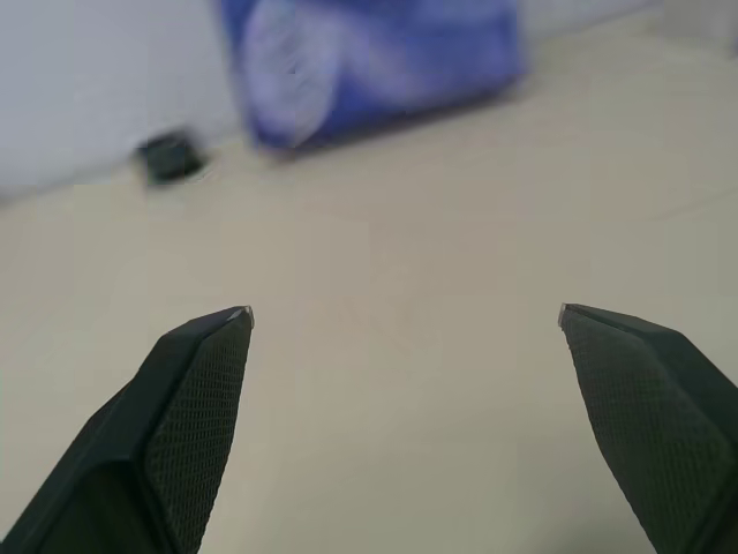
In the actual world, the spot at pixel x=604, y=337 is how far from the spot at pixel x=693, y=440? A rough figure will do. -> About 25 mm, straight-line.
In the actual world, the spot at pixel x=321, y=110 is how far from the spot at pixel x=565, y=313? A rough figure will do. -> About 308 mm, straight-line.
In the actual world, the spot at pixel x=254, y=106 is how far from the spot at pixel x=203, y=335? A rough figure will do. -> About 326 mm, straight-line.
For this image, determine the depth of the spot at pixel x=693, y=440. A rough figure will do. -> The camera is 62 mm from the spot at pixel x=693, y=440.
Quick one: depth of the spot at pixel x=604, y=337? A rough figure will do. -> I'd say 85 mm.
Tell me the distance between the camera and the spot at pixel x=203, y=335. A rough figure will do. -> About 78 mm.
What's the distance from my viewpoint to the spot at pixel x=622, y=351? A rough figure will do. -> About 78 mm.
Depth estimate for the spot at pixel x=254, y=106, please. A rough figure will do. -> I'd estimate 363 mm.
